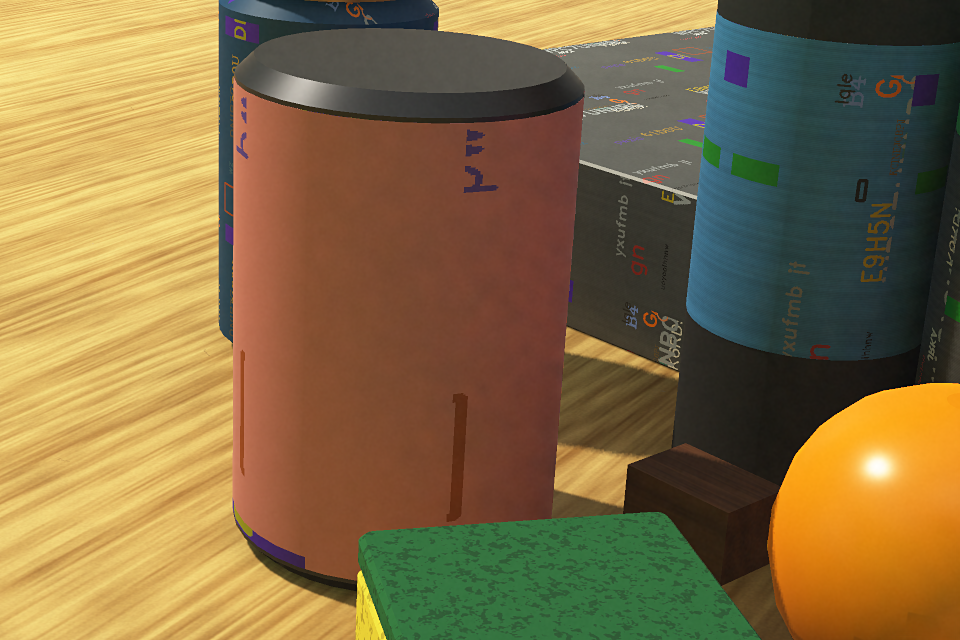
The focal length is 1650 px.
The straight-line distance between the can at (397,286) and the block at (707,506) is 9 cm.
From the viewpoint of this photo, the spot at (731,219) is 39 cm away.
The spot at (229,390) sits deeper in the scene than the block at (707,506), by 9 cm.
